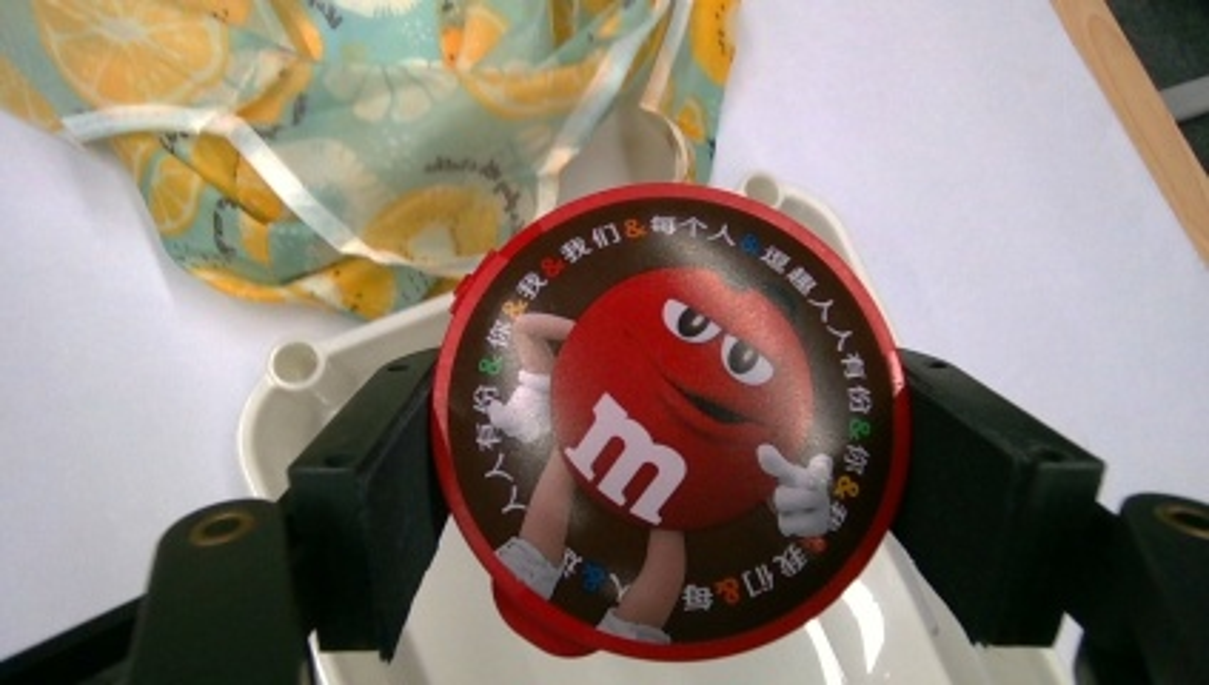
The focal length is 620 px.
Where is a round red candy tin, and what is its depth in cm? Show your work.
Pixel: (668, 395)
Endpoints: (434, 420), (905, 420)
Size in pixels = 905 - 434 = 471 px
Physical size: about 6.4 cm
Distance from the camera = focal length * physical size / size in pixels = 620 * 6.4 / 471 = 8.4 cm
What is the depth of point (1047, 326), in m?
0.270
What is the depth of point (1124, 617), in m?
0.060
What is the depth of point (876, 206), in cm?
26.9
